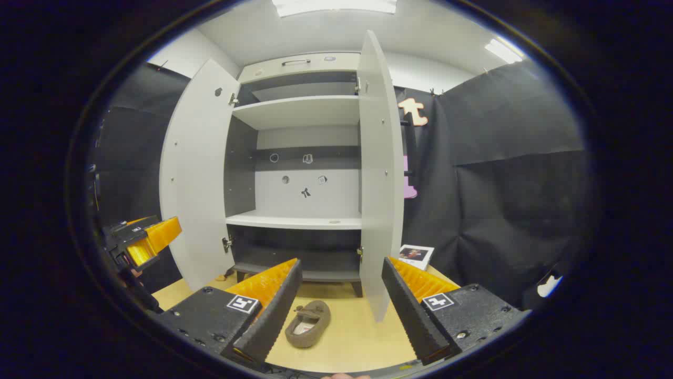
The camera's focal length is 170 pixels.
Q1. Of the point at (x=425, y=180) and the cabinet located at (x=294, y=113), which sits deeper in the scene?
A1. The point at (x=425, y=180)

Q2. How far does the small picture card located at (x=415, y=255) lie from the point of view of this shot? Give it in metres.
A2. 0.614 metres

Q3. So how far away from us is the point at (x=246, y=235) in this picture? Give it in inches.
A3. 24.3 inches

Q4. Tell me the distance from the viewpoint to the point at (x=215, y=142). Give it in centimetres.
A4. 42.5 centimetres

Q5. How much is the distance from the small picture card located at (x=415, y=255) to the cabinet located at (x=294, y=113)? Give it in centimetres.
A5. 82.8 centimetres

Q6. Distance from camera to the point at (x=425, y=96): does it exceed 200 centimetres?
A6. No

